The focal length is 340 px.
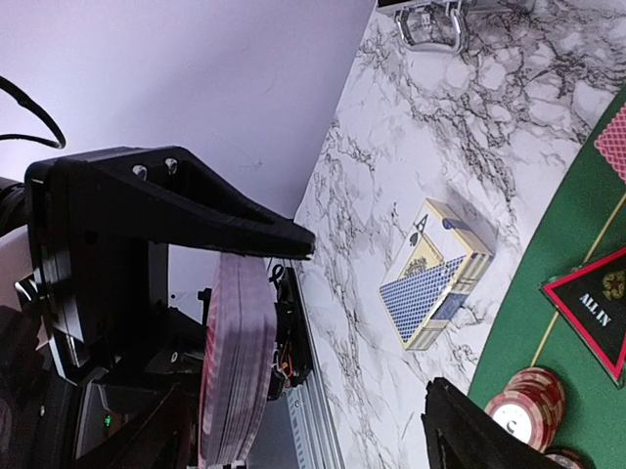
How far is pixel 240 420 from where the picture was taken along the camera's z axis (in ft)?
0.257

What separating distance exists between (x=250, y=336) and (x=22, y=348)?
0.216ft

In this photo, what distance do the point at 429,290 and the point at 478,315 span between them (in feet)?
0.122

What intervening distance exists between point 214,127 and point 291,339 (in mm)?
358

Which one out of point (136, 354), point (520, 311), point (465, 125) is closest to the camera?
point (136, 354)

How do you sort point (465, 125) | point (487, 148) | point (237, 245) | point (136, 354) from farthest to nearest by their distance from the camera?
1. point (465, 125)
2. point (487, 148)
3. point (136, 354)
4. point (237, 245)

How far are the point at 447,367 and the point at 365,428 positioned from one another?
4.91 inches

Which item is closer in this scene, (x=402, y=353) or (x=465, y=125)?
(x=465, y=125)

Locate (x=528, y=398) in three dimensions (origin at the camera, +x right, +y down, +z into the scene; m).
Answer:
(0.105, 0.078, 0.121)

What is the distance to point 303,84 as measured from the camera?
50.2 centimetres

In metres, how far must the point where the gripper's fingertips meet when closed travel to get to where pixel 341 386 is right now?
0.274

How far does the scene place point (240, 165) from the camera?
0.578 metres

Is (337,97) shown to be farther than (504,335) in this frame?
Yes

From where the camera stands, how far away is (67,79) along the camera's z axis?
0.415m

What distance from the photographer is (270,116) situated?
1.739 feet

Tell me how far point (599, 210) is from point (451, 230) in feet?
0.315

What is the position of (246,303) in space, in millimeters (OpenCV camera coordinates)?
(-13, 17, 77)

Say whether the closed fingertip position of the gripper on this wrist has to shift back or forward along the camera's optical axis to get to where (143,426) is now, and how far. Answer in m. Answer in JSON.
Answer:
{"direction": "back", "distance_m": 0.028}

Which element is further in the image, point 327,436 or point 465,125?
point 327,436

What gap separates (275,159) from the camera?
0.580 metres

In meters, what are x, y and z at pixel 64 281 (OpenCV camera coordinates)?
(-0.084, 0.017, 0.097)

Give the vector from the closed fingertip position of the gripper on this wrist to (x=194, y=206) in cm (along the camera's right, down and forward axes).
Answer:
(-3.4, -5.9, 0.4)

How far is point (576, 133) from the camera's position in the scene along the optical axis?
13.5 cm

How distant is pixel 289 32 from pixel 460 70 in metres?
0.312

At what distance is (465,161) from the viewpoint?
0.730 ft

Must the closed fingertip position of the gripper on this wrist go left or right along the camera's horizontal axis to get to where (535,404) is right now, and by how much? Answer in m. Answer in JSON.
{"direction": "right", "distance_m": 0.105}

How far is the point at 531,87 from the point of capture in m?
0.165
